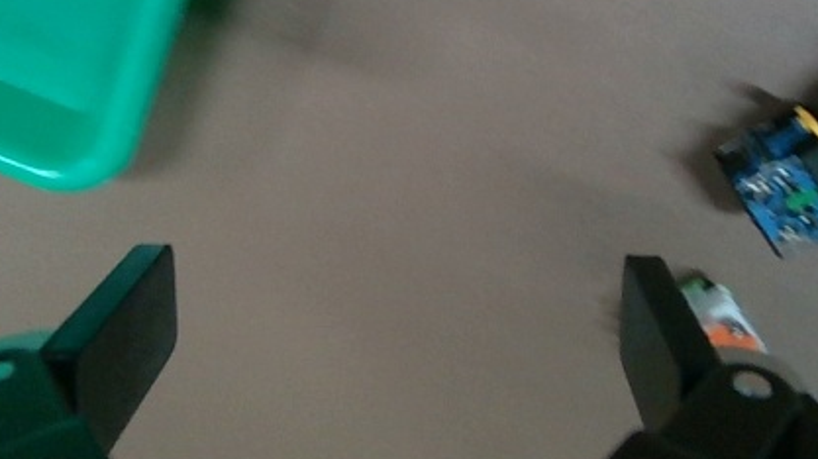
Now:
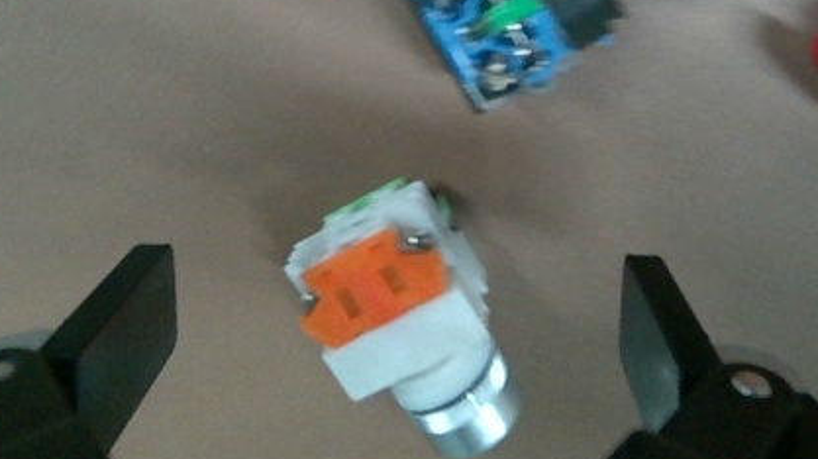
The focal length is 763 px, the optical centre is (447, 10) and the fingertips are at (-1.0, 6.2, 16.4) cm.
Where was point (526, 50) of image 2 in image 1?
[808, 220]
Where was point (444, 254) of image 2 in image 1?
[758, 340]
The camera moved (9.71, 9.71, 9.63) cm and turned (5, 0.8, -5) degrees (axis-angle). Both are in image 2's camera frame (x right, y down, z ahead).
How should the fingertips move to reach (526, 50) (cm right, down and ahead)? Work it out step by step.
Match in image 1: (808, 220)
Lens distortion: small
With the camera's turn undone = (808, 220) rotated by (-5, -0.8, 5) degrees = (783, 323)
Shift in y = 323 - 50 = 273 px
Pixels from centre = 323 - 10 = 313 px
Depth = (focal length × move down - pixels from centre × move ahead) / shift = (763 × 9.71 - 313 × 9.63) / 273 = (7408.73 - 3014.19) / 273 = 4394.54 / 273 = 16.1 cm
Right of the camera = (x - centre x) × depth / focal length = (526 - 447) × 16.1 / 763 = 1.7 cm
Down from the camera = (y - centre y) × depth / focal length = (50 - 10) × 16.1 / 763 = 0.8 cm
Offset = (right, down, depth) - fingertips = (1.7, 0.8, 16.1) - (-1.0, 6.2, 16.4) = (2.7, -5.4, -0.3) cm
Between the fingers? no
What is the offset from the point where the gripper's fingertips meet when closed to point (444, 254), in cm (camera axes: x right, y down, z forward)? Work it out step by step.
Match in image 1: (758, 340)
Lens distortion: small
With the camera's turn undone = (758, 340) rotated by (-5, -0.8, 5) degrees = (725, 447)
Shift in x = 725 - 444 = 281 px
Pixels from centre = 725 - 447 = 278 px
Depth = (focal length × move right - pixels from centre × move ahead) / shift = (763 × 9.71 - 278 × 9.63) / 281 = (7408.73 - 2677.14) / 281 = 4731.59 / 281 = 16.8 cm
Right of the camera = (x - centre x) × depth / focal length = (444 - 447) × 16.8 / 763 = -0.1 cm
Down from the camera = (y - centre y) × depth / focal length = (254 - 10) × 16.8 / 763 = 5.4 cm
Offset = (right, down, depth) - fingertips = (-0.1, 5.4, 16.8) - (-1.0, 6.2, 16.4) = (0.9, -0.8, 0.4) cm
Between the fingers? yes
